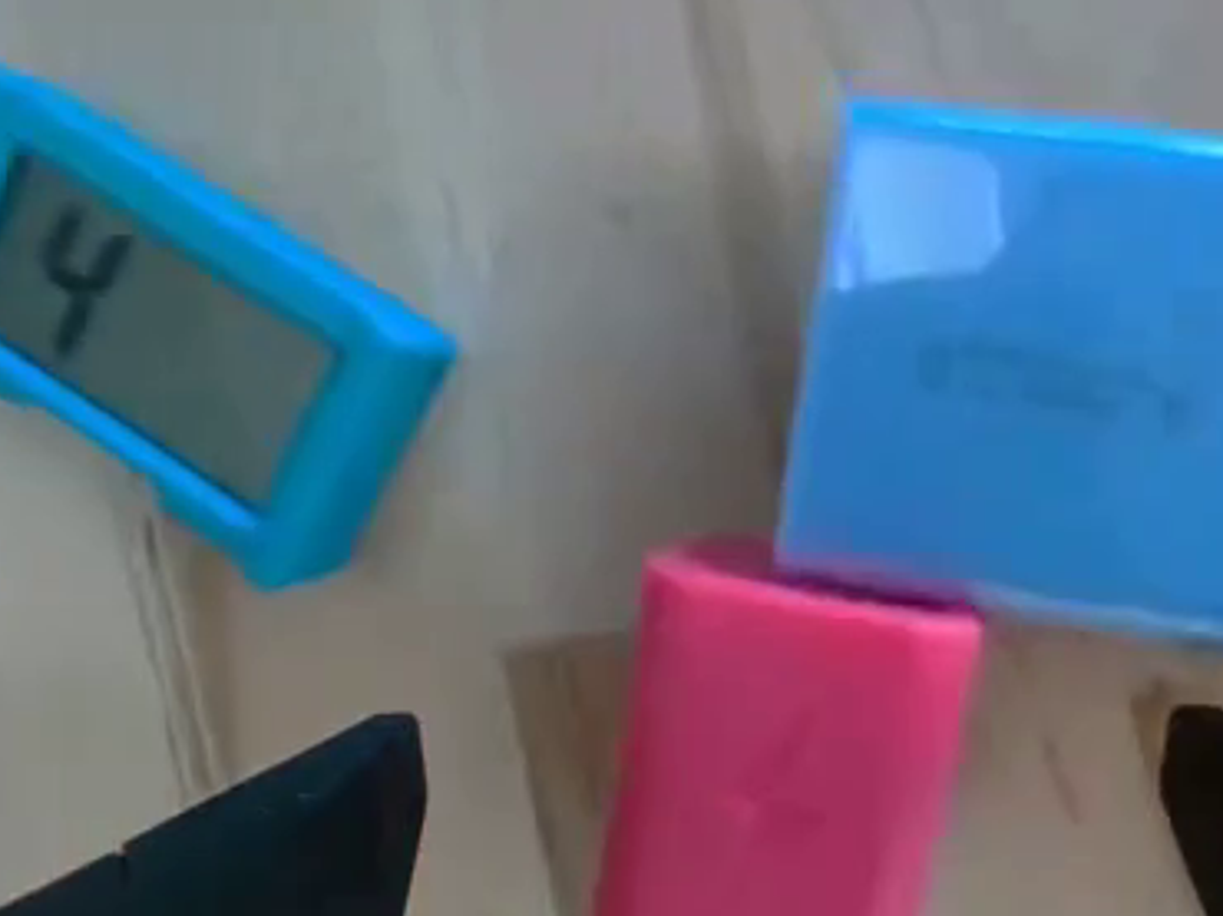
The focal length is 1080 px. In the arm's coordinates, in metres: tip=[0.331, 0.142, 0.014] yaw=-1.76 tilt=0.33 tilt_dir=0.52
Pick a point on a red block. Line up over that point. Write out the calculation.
Red block: at (794, 742)
Where the gripper would land: (820, 747)
Offset right in the picture ≈ -0.001 m
Offset up in the picture ≈ 0.003 m
Picture right, in the arm's axes = (cos(yaw), sin(yaw)) = (cos(-1.76), sin(-1.76)) = (-0.188, -0.982)
Picture up, in the arm's axes = (-sin(yaw), cos(yaw)) = (0.982, -0.188)
Move = offset right × picture right + offset up × picture up = -0.001 × (-0.188, -0.982) + 0.003 × (0.982, -0.188) = (0.003, 0.000) m
Target = tip + move = (0.331, 0.142) + (0.003, 0.000) = (0.334, 0.142) m
Length of the move = √(0.003² + 0.000²) = 0.003 m
Lined up before moving (within 0.02 m)? 0.003 < 0.02, so yes
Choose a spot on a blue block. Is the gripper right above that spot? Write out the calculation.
Blue block: at (1138, 315)
Where the gripper would land: (820, 747)
Offset right in the picture ≈ 0.029 m
Offset up in the picture ≈ 0.042 m
Picture right, in the arm's axes = (cos(yaw), sin(yaw)) = (cos(-1.76), sin(-1.76)) = (-0.188, -0.982)
Picture up, in the arm's axes = (-sin(yaw), cos(yaw)) = (0.982, -0.188)
Move = offset right × picture right + offset up × picture up = 0.029 × (-0.188, -0.982) + 0.042 × (0.982, -0.188) = (0.036, -0.036) m
Target = tip + move = (0.331, 0.142) + (0.036, -0.036) = (0.367, 0.106) m
Length of the move = √(0.036² + (-0.036)²) = 0.051 m
Lined up (within 0.02 m)? 0.051 ≥ 0.02, so no
